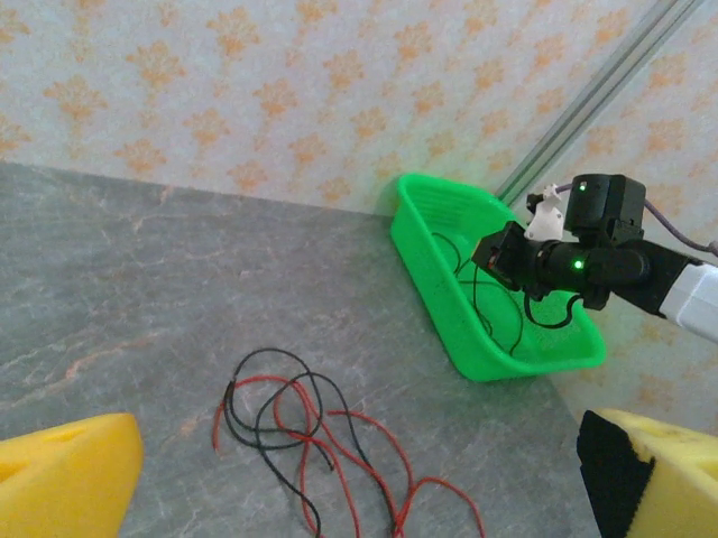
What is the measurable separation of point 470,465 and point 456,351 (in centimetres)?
14.6

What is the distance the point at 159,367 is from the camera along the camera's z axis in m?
0.429

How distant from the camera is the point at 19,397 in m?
0.360

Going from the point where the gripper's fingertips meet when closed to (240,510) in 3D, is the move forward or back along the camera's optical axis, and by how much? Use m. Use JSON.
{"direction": "forward", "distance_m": 0.286}

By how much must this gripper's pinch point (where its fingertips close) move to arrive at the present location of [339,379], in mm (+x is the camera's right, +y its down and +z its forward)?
(-18, 94, 424)

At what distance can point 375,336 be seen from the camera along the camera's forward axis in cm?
59.0

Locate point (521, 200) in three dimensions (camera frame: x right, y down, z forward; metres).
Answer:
(0.318, -0.133, 0.835)

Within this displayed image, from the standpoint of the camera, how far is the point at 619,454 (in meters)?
0.079

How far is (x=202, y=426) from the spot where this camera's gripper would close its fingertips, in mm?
366

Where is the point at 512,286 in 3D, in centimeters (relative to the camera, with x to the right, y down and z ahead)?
(20.3, 2.1, 56.5)

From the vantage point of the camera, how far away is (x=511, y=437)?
1.903 feet

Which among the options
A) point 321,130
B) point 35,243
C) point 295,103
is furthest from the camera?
point 321,130

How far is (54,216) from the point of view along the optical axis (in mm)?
485

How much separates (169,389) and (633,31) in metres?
0.789

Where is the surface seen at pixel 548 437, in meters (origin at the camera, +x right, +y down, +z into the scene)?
(0.272, 0.235, 0.613)

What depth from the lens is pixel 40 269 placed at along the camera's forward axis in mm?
439

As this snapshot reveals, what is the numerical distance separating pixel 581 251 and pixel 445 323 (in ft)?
0.695

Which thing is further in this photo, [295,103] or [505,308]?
[505,308]

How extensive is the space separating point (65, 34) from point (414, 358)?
0.535 m

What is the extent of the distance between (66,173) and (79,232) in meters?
0.100

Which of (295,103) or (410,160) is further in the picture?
(410,160)

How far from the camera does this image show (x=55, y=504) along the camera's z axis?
7.0cm

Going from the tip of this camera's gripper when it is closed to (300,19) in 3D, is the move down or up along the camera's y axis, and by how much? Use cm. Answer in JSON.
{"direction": "up", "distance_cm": 31.9}

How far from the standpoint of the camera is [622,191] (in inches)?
17.32

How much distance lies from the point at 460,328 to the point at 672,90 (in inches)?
18.50

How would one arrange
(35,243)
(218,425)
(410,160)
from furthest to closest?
(410,160) → (35,243) → (218,425)

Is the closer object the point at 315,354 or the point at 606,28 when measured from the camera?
the point at 315,354
